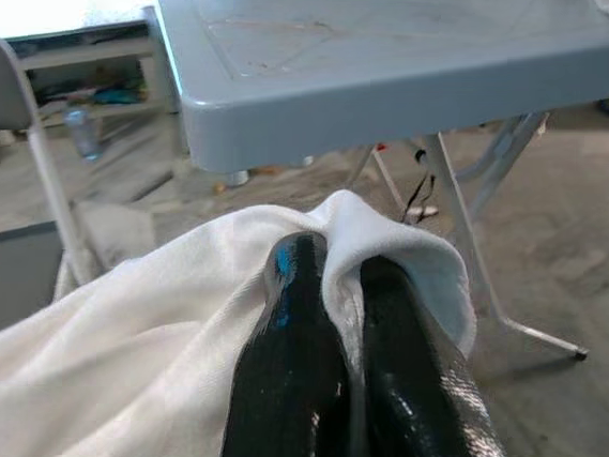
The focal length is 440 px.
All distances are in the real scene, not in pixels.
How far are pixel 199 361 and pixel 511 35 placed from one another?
284 millimetres

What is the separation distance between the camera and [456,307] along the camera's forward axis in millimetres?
86

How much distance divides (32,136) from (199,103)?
0.489m

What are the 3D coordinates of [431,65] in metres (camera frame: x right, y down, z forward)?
(0.073, -0.093, 0.248)

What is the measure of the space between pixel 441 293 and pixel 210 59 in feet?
0.799

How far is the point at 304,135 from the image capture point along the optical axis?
0.814 ft

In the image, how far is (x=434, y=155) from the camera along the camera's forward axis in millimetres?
567

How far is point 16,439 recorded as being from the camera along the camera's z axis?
8.9 cm

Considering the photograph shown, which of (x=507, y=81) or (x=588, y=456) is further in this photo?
(x=588, y=456)

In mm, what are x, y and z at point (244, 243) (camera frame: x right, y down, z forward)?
(-15, 4, 110)

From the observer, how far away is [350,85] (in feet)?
0.782

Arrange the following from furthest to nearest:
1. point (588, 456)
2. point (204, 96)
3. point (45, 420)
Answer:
point (588, 456) > point (204, 96) > point (45, 420)

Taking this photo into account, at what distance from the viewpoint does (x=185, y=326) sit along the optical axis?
107mm

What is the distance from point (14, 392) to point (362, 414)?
0.258 feet

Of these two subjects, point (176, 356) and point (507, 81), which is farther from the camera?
point (507, 81)

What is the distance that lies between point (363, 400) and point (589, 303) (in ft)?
3.924

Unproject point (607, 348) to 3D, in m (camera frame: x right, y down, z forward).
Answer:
(0.659, 0.261, 0.937)

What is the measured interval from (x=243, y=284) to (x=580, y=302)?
1171 millimetres

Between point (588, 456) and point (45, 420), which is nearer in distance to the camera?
point (45, 420)

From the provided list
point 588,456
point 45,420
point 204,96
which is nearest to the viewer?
point 45,420

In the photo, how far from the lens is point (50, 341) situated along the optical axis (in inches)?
4.23

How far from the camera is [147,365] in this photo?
0.332ft

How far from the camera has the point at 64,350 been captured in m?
0.101
